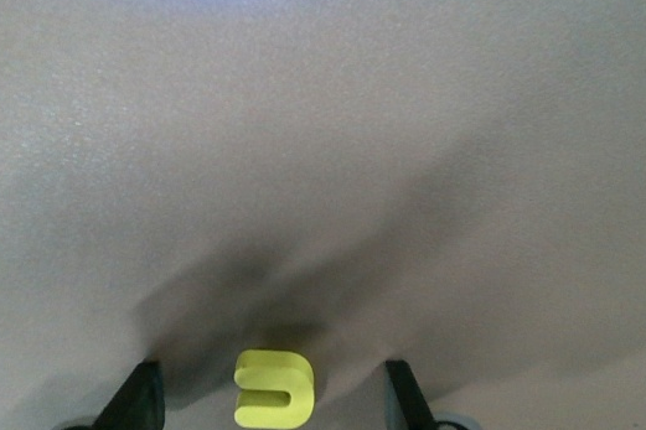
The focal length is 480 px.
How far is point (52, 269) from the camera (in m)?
0.141
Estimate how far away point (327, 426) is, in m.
0.156
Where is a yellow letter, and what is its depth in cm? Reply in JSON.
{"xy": [274, 388], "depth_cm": 14.1}
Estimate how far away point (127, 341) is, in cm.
14.8
